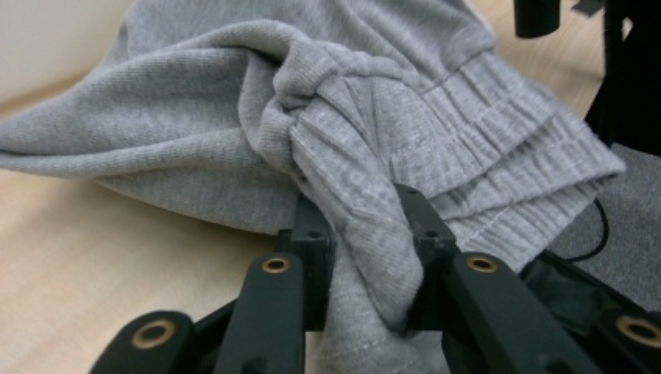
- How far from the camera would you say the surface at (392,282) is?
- 75 millimetres
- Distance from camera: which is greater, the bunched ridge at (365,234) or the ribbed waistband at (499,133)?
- the ribbed waistband
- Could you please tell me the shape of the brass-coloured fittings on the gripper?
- They are round rings with a hole in the middle.
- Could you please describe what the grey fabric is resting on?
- The grey fabric is resting on a light wood-coloured surface.
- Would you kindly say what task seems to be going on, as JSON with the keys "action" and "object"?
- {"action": "gripping or handling", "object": "grey fabric garment"}
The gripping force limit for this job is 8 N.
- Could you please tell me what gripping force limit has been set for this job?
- 8 N
